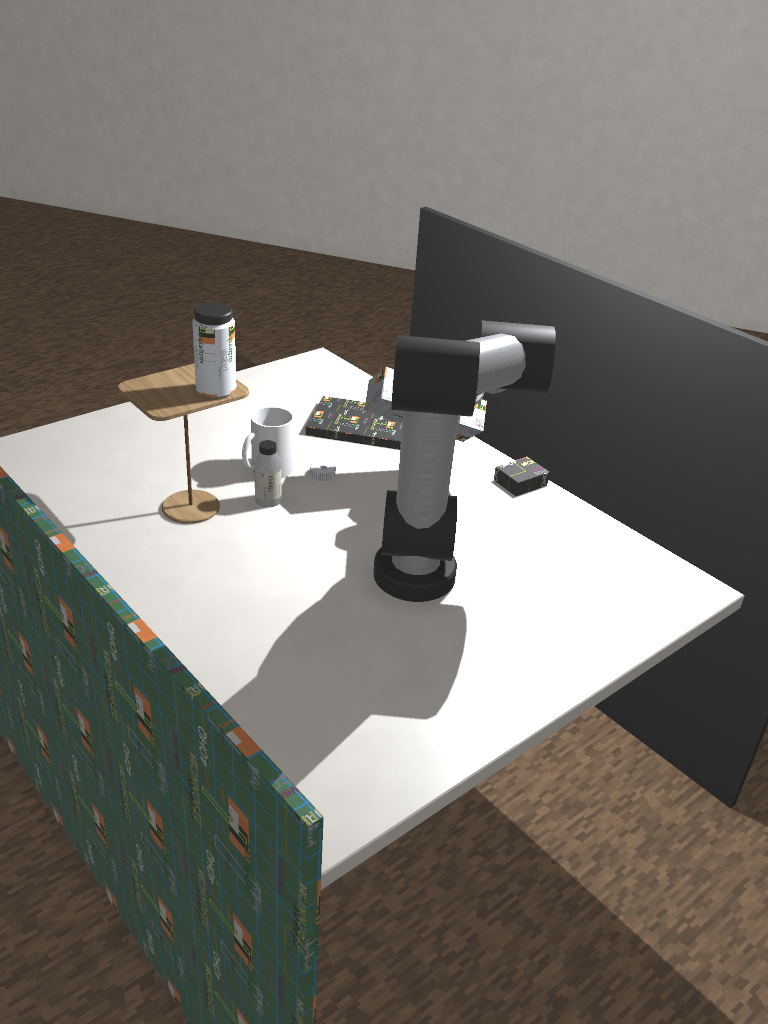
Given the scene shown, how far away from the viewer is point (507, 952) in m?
1.835

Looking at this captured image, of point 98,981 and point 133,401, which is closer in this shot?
point 133,401

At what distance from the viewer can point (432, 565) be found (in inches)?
59.81

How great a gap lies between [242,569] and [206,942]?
0.567 m

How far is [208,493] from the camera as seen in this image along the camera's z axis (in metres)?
1.724

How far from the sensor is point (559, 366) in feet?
6.971

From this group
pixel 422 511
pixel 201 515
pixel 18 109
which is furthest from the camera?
pixel 18 109

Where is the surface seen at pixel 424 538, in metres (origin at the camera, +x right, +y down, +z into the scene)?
(0.062, 0.040, 1.466)

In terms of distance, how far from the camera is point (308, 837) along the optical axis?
3.349ft

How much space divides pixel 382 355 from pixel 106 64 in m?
2.311

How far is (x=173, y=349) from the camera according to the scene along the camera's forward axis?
396.4 centimetres

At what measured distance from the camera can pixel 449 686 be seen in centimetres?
136.5

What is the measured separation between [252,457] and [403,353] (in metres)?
0.602

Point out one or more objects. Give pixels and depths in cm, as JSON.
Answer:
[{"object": "jar", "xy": [214, 349], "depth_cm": 148.8}, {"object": "bottle", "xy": [267, 475], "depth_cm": 167.6}]

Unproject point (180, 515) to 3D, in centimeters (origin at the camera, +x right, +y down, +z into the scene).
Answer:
(-35.2, 0.6, 166.2)

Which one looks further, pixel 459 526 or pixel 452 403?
pixel 459 526

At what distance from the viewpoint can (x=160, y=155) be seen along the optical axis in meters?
5.058

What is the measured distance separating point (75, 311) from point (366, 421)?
106.81 inches
